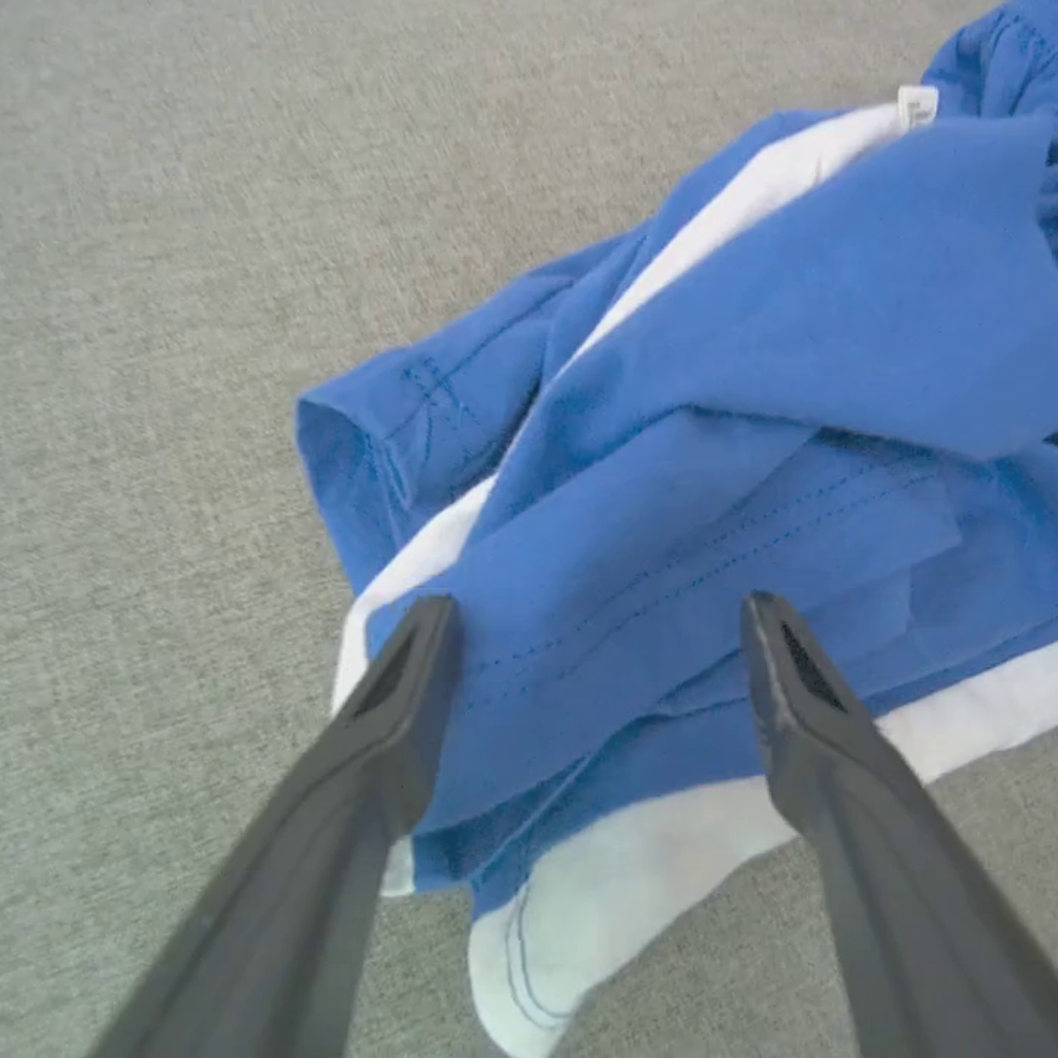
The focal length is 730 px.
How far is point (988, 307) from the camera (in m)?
0.130
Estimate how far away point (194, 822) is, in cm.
13.1
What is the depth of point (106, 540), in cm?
14.3
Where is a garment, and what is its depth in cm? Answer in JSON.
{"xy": [888, 394], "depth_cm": 12.2}
